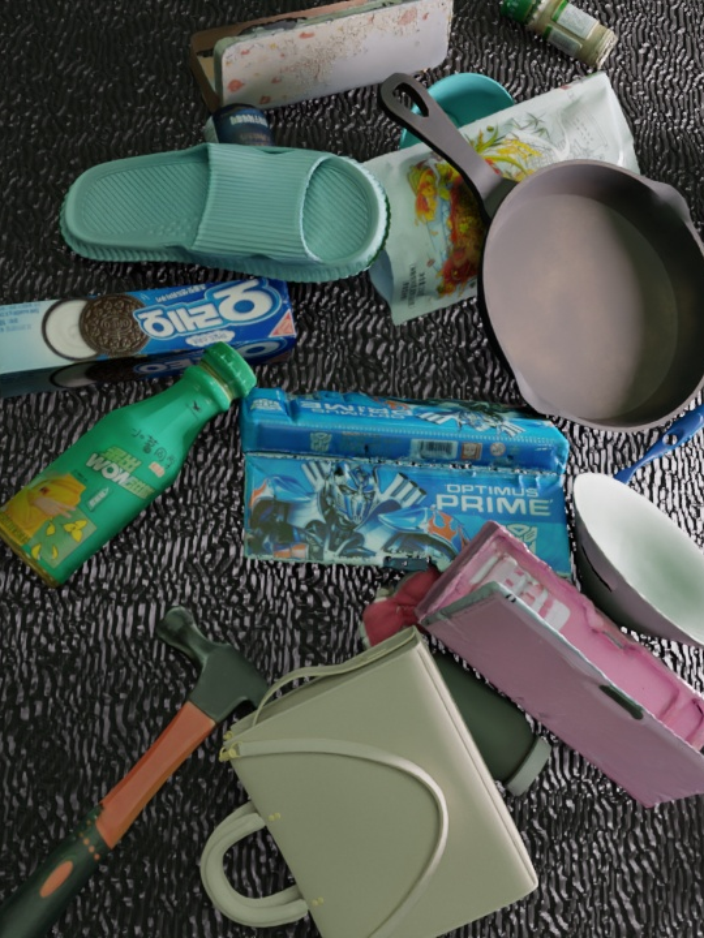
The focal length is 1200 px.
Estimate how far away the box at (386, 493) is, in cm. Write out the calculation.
Edges: (245, 474), (564, 491)
Actual span parallel to the image plane ≈ 23.6 cm
Span in pixels = sqrt((564 - 245)^2 + (491 - 474)^2) = 319 px
Distance = focal length * actual span / span in pixels = 1200 * 23.6 / 319 = 88.8 cm
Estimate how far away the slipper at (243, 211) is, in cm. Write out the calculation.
Edges: (65, 194), (386, 228)
Actual span parallel to the image plane ≈ 24.6 cm
Span in pixels = sqrt((386 - 65)^2 + (228 - 194)^2) = 323 px
Distance = focal length * actual span / span in pixels = 1200 * 24.6 / 323 = 91.4 cm
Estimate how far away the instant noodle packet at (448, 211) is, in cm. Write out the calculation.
Edges: (369, 269), (637, 162)
Actual span parallel to the image plane ≈ 24.4 cm
Span in pixels = sqrt((637 - 369)^2 + (269 - 162)^2) = 289 px
Distance = focal length * actual span / span in pixels = 1200 * 24.4 / 289 = 101.3 cm
